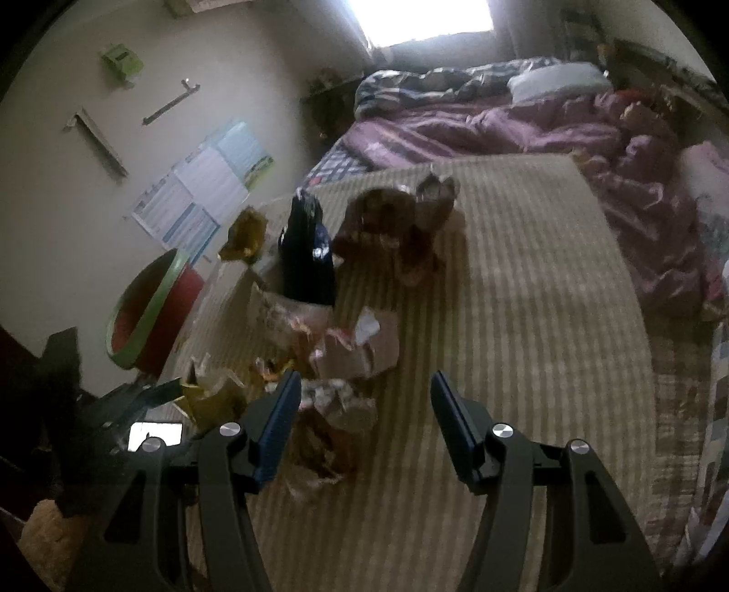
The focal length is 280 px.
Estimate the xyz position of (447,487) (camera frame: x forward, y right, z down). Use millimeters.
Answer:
(142, 51, 111)

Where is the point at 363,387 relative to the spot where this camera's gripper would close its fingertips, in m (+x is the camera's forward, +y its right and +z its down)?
(0.075, -0.002, 0.024)

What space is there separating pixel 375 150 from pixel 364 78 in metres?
1.62

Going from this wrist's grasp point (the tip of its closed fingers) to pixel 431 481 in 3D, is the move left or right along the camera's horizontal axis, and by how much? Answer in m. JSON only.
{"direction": "right", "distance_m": 0.041}

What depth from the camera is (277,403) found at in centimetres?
9.4

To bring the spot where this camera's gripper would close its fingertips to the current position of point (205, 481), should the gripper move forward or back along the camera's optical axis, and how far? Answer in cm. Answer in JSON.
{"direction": "back", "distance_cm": 7.7}

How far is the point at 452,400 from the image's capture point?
0.09 metres

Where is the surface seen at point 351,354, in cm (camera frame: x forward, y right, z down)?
(15.9, -0.7, 2.7)

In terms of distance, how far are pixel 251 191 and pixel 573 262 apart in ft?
7.14

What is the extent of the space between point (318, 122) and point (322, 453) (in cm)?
309.7

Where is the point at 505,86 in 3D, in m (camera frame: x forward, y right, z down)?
(0.969, 0.728, -1.137)

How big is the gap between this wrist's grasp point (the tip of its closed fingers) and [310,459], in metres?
0.07

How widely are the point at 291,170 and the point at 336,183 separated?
2186mm

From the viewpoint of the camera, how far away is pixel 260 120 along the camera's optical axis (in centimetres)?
183.3

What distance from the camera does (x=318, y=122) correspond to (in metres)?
2.45

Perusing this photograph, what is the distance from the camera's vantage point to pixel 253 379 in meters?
0.20

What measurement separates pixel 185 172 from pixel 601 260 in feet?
6.57

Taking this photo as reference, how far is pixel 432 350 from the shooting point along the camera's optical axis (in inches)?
7.91

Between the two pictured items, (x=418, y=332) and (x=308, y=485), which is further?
(x=418, y=332)

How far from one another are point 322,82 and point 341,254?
119.37 inches

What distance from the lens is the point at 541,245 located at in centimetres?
21.1

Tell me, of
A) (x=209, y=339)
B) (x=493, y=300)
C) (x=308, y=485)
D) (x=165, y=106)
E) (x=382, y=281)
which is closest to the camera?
(x=308, y=485)

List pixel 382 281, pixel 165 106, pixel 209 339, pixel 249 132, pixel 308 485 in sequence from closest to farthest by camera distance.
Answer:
pixel 308 485 → pixel 382 281 → pixel 209 339 → pixel 165 106 → pixel 249 132

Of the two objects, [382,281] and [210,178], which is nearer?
[382,281]

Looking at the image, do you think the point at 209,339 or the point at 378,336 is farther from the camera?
the point at 209,339

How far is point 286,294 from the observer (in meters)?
0.27

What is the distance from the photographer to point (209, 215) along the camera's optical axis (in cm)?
161.1
